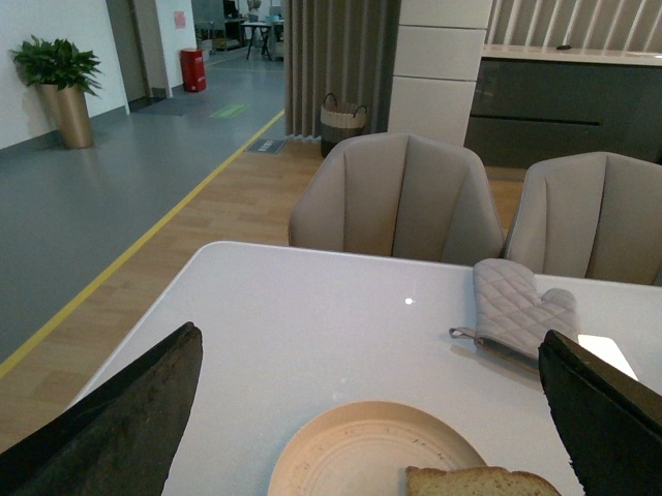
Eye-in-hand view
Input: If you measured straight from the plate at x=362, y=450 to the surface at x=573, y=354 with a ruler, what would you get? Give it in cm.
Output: My estimate is 39.8 cm.
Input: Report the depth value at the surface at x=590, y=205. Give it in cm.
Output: Roughly 84.1 cm from the viewpoint.
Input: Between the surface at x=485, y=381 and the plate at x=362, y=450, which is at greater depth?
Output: The surface at x=485, y=381, by depth.
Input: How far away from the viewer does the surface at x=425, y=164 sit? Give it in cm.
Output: About 85.3 cm from the camera.
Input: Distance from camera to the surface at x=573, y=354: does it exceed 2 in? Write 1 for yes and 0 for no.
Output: 1
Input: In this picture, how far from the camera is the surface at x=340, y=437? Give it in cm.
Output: Estimated at 44.2 cm.
